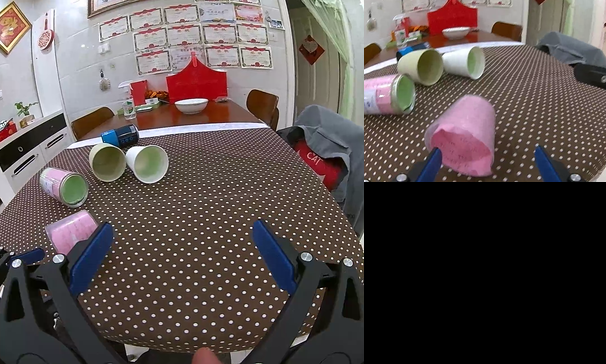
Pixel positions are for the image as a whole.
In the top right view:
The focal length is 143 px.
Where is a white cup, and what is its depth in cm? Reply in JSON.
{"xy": [464, 63], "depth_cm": 27.7}
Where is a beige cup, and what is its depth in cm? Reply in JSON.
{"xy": [421, 67], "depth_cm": 29.5}
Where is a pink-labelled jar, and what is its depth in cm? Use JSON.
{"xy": [383, 94], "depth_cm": 17.6}
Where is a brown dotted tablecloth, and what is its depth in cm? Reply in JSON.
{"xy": [532, 104], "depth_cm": 25.4}
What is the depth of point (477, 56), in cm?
31.6
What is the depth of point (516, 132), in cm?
19.9
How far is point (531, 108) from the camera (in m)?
0.243
